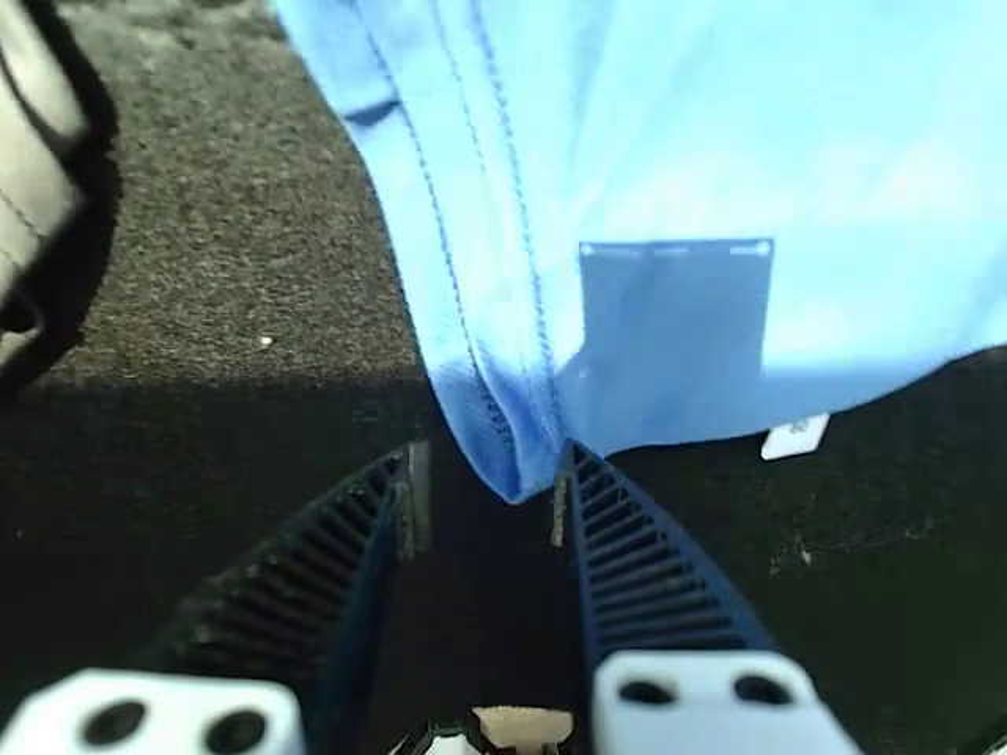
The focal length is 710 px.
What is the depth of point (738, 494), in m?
0.18
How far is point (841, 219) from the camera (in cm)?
14.2
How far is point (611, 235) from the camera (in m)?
0.14
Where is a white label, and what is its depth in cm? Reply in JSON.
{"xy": [795, 439], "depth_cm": 17.4}
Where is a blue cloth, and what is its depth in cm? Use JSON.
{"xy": [697, 219], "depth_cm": 13.6}
